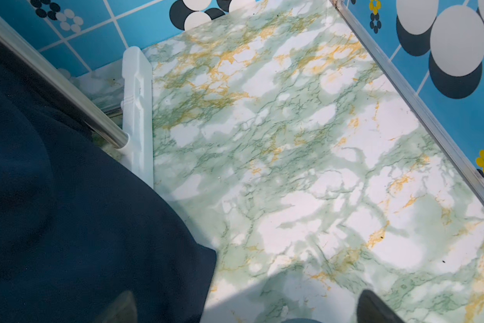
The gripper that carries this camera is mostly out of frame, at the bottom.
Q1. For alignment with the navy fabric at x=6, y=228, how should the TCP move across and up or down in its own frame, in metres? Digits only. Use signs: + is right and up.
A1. (-0.148, -0.022)

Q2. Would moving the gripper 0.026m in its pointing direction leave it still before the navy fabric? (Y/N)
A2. Y

